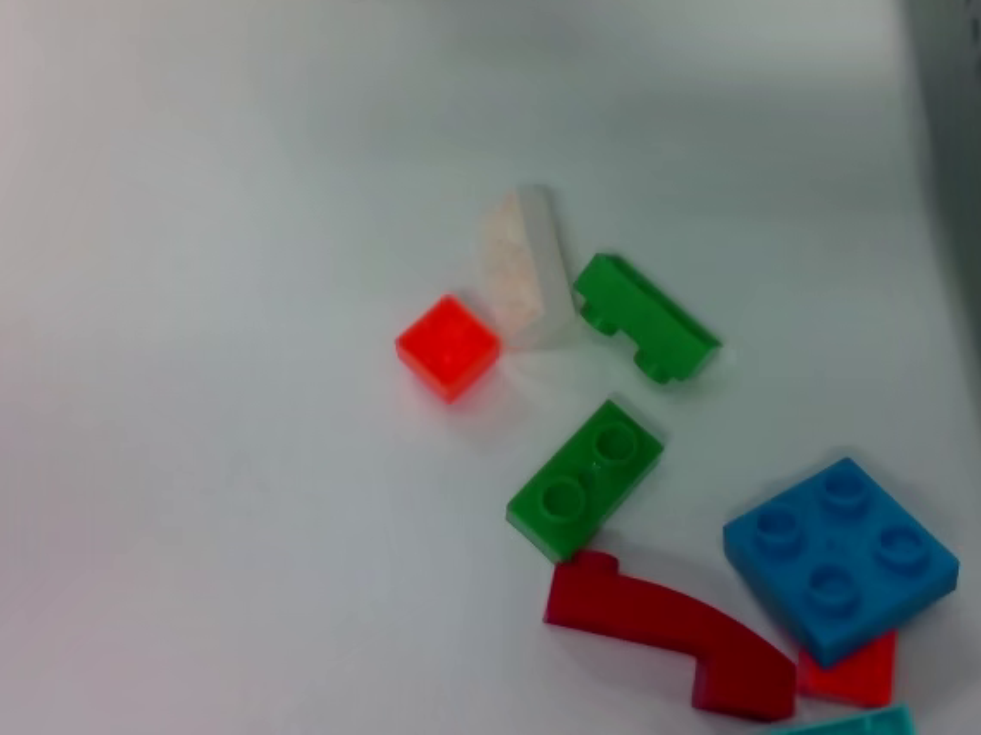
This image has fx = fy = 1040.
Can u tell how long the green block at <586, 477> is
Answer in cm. 3.3 cm
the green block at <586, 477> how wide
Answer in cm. 1.6 cm
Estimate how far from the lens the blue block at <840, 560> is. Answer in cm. 19.9 cm
